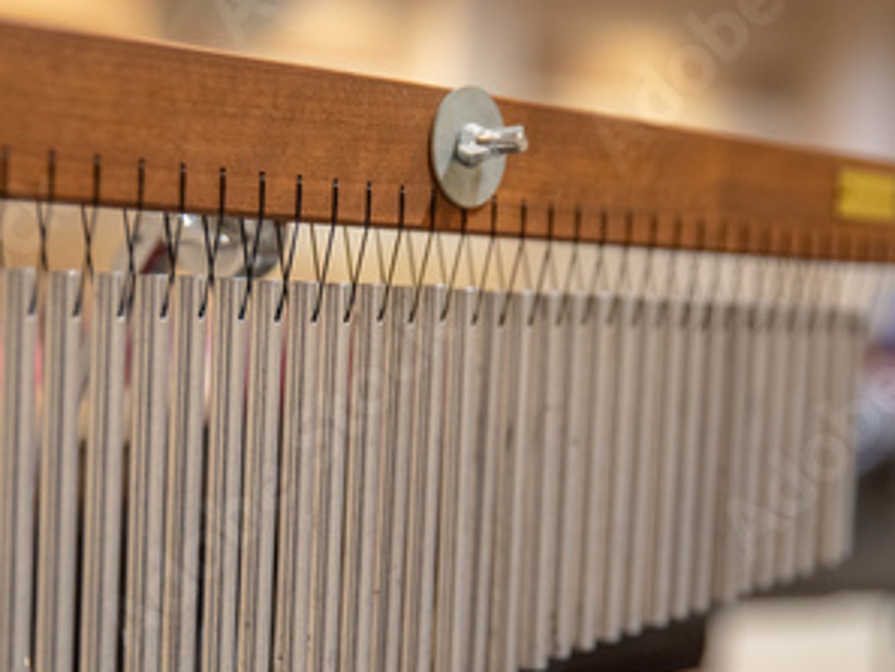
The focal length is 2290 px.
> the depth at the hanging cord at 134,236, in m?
0.719 meters.
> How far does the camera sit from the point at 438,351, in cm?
77.3 centimeters.
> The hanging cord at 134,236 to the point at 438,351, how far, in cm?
11.7 centimeters.
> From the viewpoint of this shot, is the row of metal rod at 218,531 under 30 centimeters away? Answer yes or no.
No.
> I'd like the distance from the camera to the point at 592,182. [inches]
32.5 inches.
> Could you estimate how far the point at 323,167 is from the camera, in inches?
28.9 inches.
